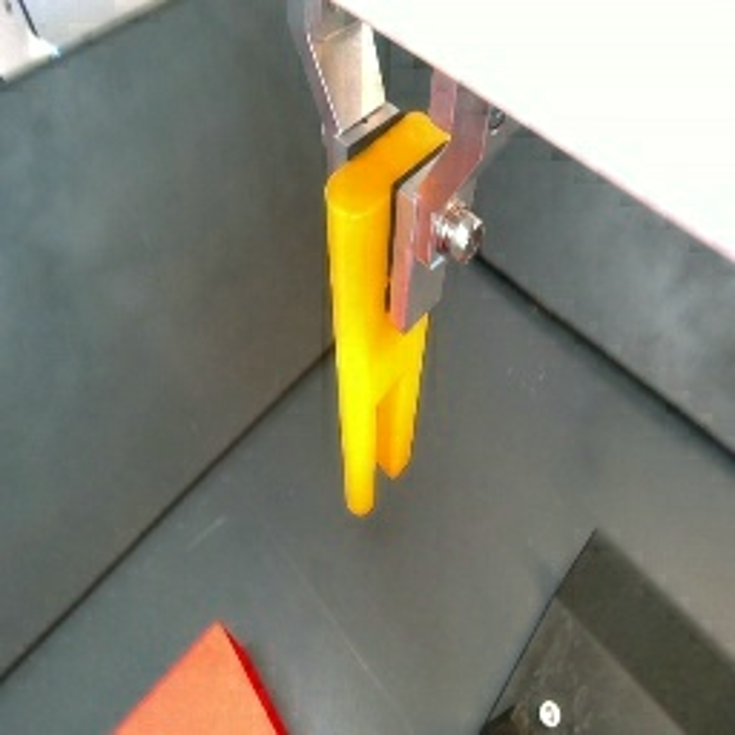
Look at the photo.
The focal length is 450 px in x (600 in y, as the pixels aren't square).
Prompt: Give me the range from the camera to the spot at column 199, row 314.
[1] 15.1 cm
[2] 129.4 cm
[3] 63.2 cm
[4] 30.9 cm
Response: [4]

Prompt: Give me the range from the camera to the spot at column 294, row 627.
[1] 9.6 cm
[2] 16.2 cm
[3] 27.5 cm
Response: [3]

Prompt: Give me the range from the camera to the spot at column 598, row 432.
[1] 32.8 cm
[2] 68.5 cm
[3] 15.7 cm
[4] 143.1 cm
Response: [1]

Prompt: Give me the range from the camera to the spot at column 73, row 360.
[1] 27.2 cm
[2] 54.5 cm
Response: [1]

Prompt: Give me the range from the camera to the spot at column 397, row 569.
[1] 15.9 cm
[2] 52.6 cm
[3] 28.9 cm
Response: [3]

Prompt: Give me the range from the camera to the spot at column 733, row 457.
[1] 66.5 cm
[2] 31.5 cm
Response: [2]

